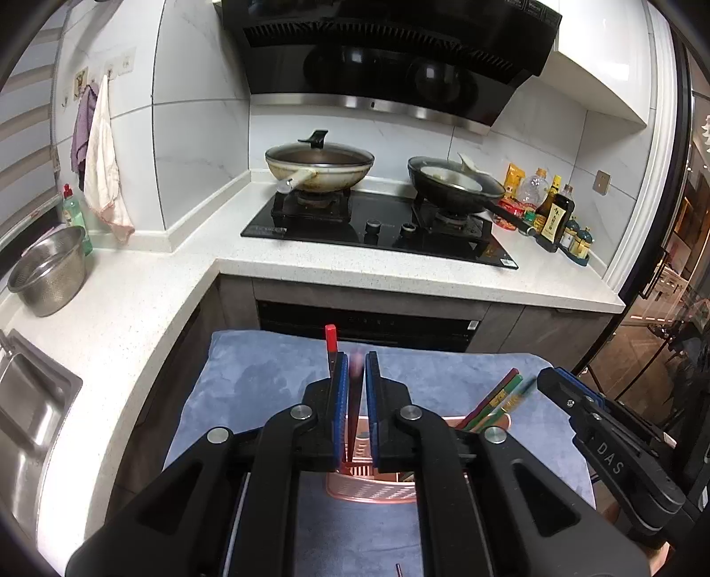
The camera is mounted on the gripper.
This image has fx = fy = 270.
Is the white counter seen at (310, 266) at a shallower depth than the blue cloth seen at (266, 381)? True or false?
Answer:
False.
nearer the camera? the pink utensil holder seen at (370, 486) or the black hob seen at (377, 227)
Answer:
The pink utensil holder.
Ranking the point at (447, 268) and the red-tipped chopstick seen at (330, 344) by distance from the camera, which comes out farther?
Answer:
The point at (447, 268).
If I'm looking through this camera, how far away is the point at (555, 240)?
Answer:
80.8 cm.
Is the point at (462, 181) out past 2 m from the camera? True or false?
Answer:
False.
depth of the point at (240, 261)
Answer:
55.5 cm.
